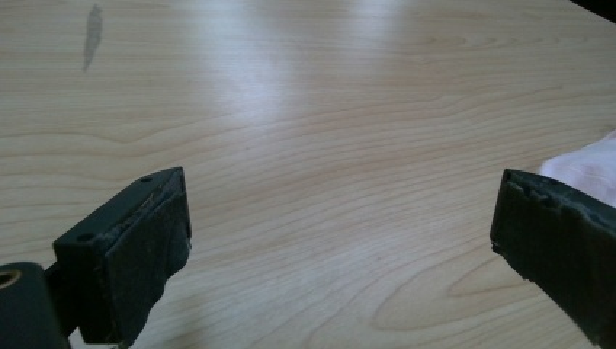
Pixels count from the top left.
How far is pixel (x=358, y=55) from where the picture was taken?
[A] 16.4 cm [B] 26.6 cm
B
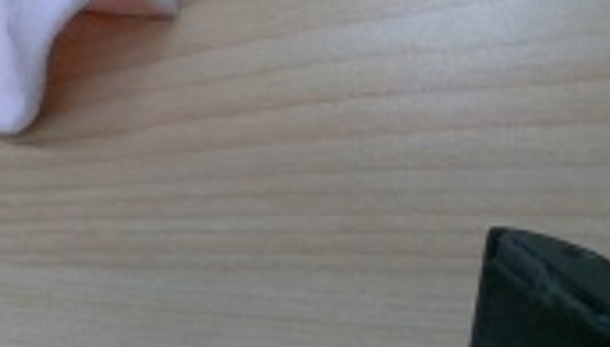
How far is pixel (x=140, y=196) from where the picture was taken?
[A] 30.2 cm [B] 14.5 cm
B
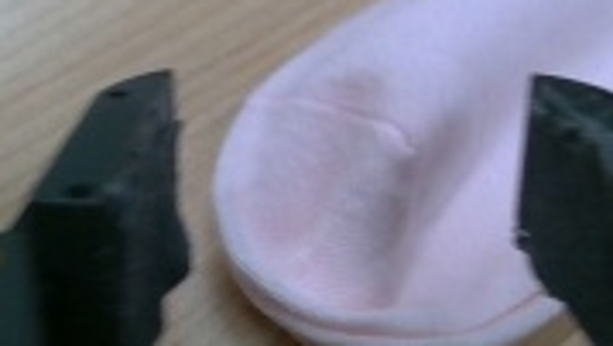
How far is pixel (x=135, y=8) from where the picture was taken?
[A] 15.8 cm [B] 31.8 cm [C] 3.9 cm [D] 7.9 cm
A
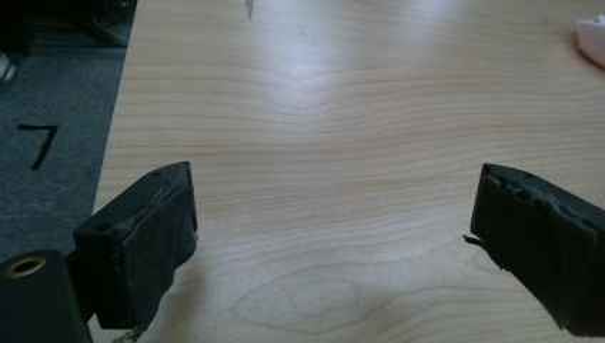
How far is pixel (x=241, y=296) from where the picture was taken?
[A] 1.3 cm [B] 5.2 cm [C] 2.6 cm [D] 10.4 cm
D
